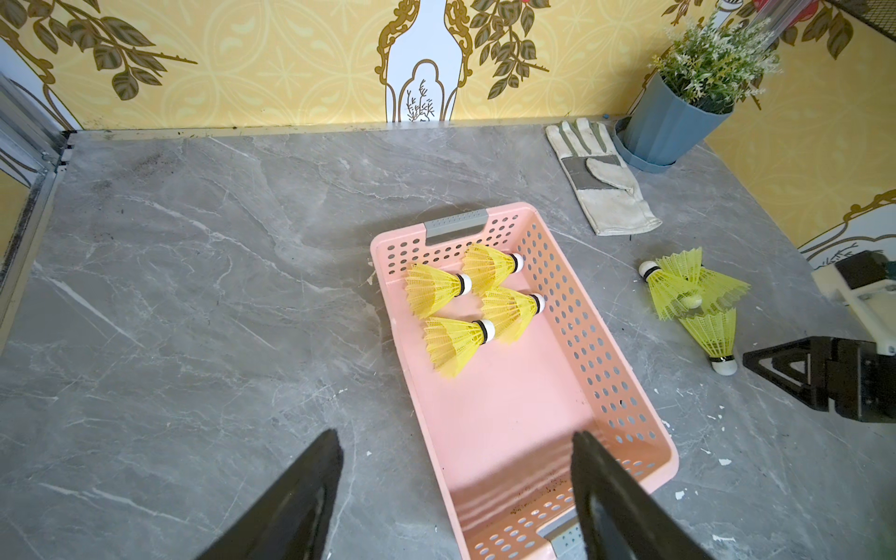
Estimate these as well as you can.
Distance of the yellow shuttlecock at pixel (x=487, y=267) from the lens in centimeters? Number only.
38.8
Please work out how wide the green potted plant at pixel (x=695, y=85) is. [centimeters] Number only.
14.2
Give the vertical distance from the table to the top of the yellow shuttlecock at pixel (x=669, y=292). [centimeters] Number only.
4.1
